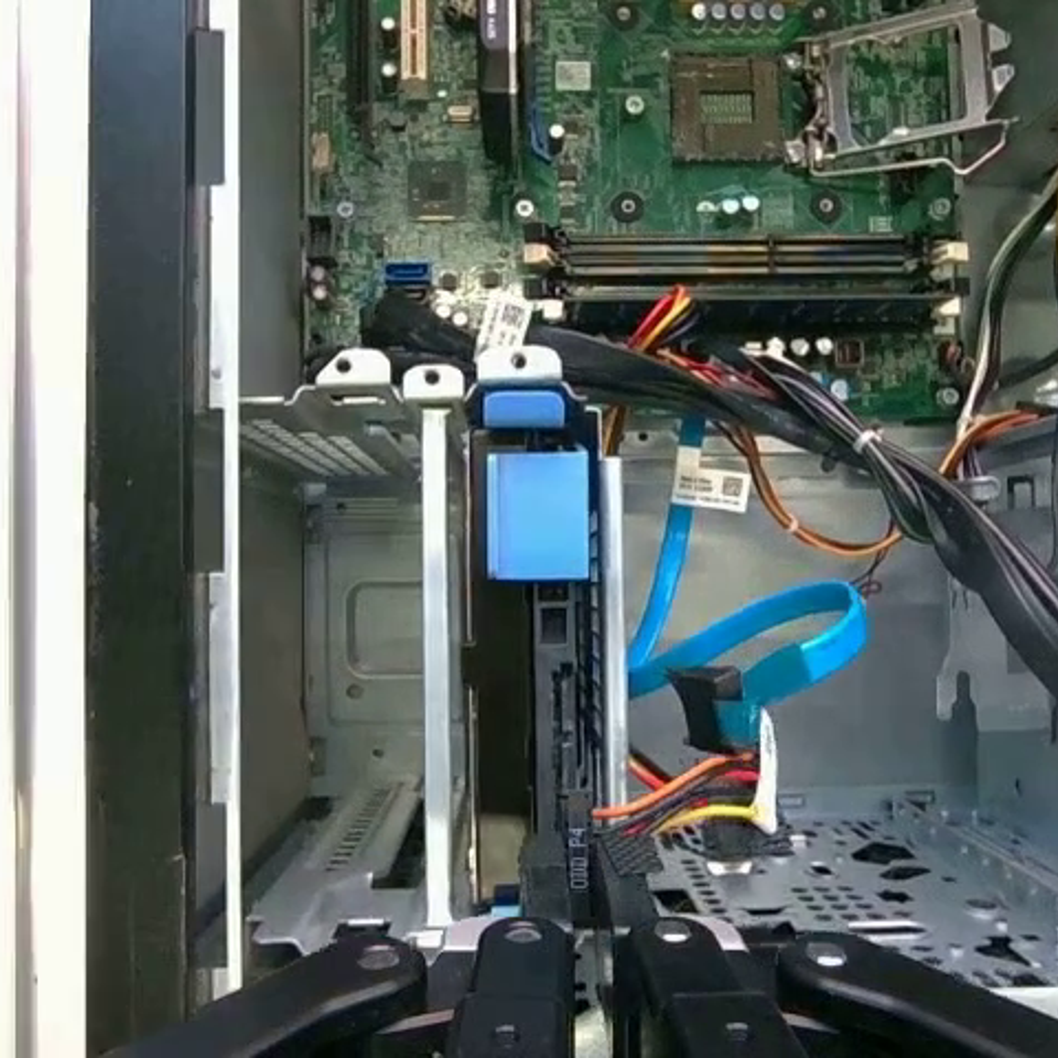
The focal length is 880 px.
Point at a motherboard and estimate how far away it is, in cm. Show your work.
Position in the image: (583, 155)
Endpoints: (309, 210), (955, 210)
Apparent size = 955 - 309 = 646 px
True size ≈ 24.3 cm
Distance from the camera = focal length × true size / apparent size = 880 × 24.3 / 646 = 33.1 cm
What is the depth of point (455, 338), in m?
0.259
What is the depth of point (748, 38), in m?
0.331
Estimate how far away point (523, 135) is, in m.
0.315
